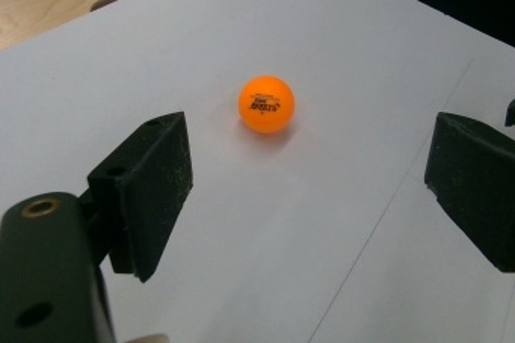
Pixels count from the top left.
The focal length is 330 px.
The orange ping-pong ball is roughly four centimetres across.
